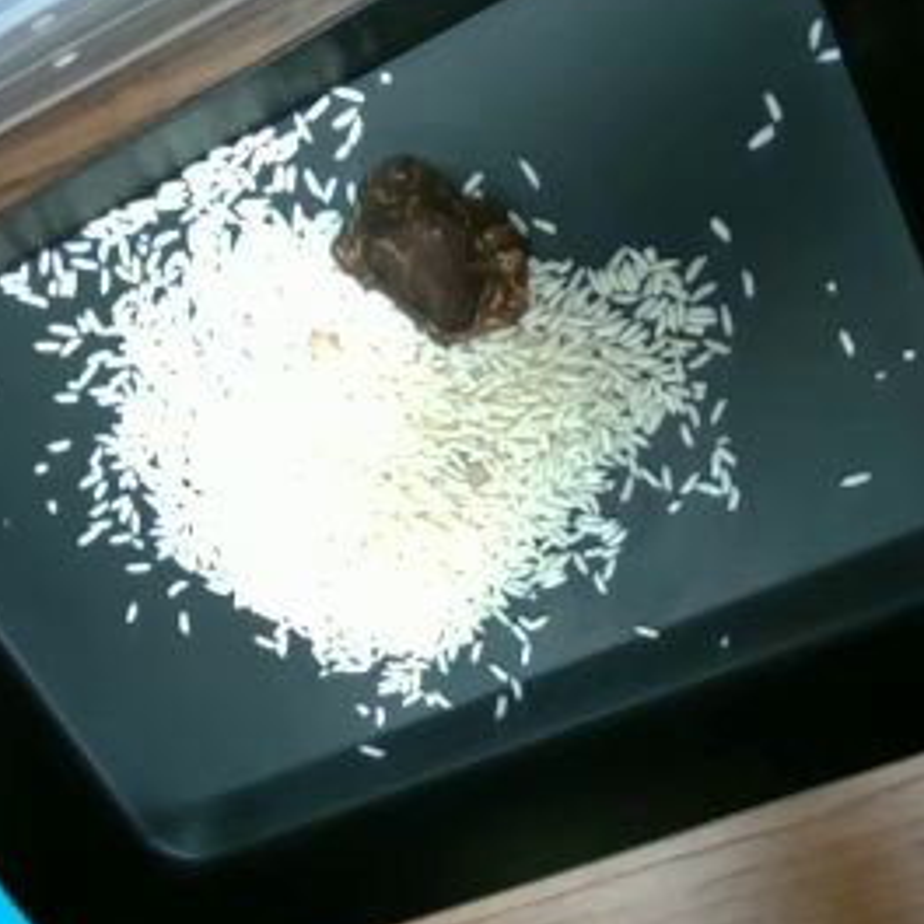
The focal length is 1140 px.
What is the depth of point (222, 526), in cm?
28.3
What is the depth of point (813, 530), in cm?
27.0
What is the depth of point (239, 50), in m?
0.240
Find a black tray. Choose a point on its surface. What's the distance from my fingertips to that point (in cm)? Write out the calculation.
Where the fingertips would meet: at (467, 885), depth ≈ 9.5 cm
Black tray: at (166, 799), depth ≈ 32.1 cm
Ahead = object depth − fingertip depth = 32.1 − 9.5 = 22.6 cm
Right of the fingertips ≈ -8.6 cm
Down from the fingertips ≈ 5.9 cm
Straight-line distance = √(ahead² + right² + down²) = √(22.6² + (-8.6)² + 5.9²) = 24.9 cm
